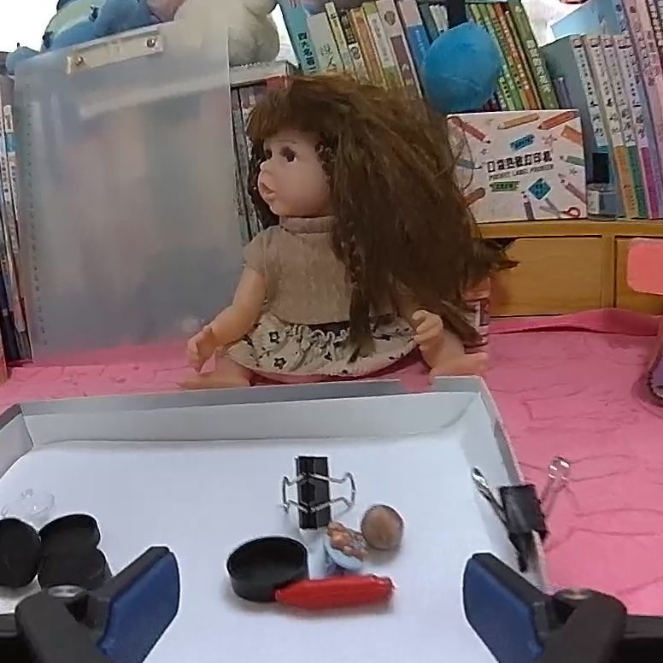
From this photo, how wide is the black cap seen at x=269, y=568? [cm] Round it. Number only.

3

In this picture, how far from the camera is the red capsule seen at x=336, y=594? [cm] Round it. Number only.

24

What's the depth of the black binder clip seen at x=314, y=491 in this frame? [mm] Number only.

287

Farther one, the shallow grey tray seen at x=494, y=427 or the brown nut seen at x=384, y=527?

shallow grey tray

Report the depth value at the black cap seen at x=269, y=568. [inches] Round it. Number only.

10

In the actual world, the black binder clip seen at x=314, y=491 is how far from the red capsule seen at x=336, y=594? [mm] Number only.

59

